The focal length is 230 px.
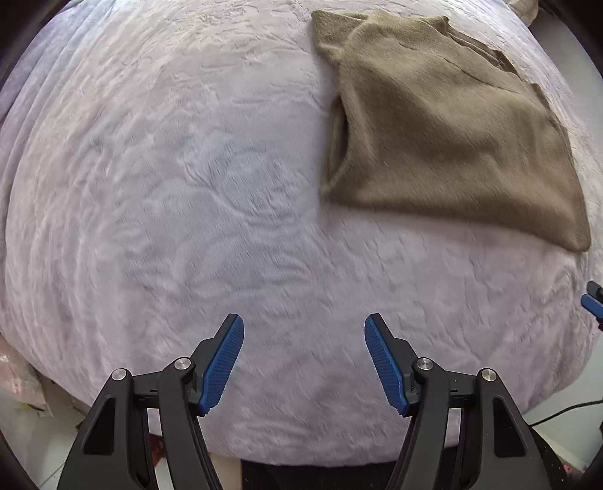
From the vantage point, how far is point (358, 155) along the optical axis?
0.150m

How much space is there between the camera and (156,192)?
0.537 ft

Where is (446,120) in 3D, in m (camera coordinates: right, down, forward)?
(0.122, -0.115, 0.147)

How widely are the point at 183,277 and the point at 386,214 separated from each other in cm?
16.1

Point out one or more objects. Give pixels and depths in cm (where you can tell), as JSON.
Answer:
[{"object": "lilac embossed blanket", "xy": [169, 181], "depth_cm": 16.5}, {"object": "black cable", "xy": [565, 410]}]

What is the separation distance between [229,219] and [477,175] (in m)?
0.210

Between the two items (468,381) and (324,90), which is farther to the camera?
(324,90)

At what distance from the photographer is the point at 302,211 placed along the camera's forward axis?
165 millimetres

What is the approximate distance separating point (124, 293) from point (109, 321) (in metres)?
0.040

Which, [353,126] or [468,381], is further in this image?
[353,126]

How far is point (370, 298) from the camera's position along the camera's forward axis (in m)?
0.162

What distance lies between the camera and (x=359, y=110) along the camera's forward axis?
6.09 inches

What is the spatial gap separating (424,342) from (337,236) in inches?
4.35

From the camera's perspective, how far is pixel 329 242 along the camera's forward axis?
16.5 centimetres

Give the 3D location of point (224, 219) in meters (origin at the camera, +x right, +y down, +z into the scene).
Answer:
(-0.059, -0.026, 0.164)

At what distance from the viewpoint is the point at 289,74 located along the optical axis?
0.547 ft

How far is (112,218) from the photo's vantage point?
0.530ft

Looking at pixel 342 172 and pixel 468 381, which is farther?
pixel 342 172
